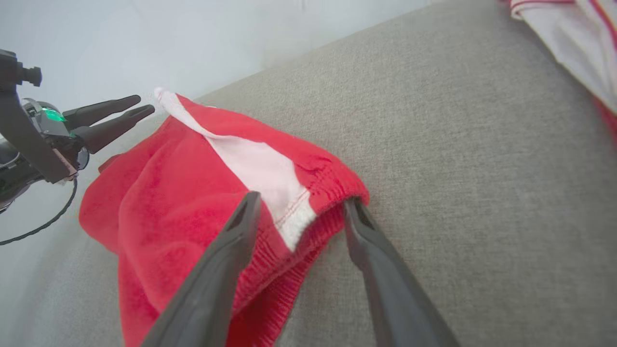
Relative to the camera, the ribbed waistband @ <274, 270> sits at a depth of 11.6 centimeters.
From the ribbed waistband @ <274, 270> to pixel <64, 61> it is 75.6 centimeters.
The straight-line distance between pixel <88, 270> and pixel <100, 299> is 5.4 centimeters.
